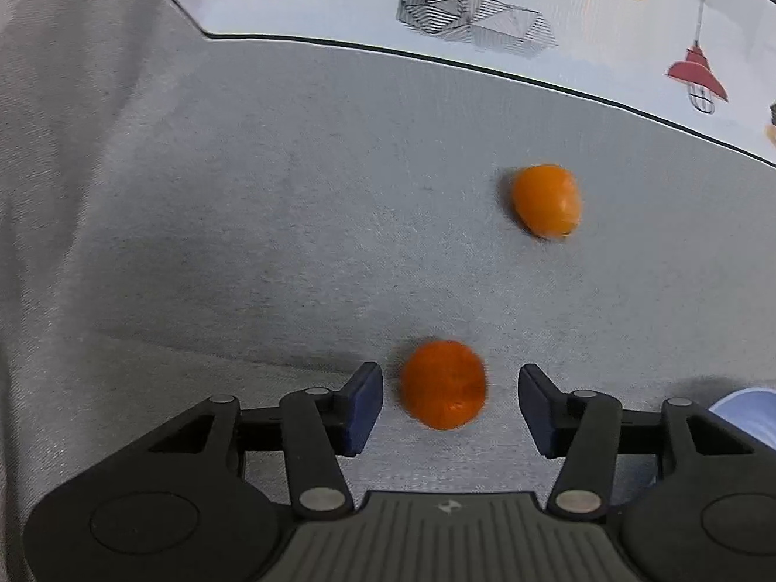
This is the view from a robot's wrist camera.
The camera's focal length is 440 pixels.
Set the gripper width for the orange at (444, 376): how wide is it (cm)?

3.5 centimetres

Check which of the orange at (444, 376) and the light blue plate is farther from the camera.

the light blue plate

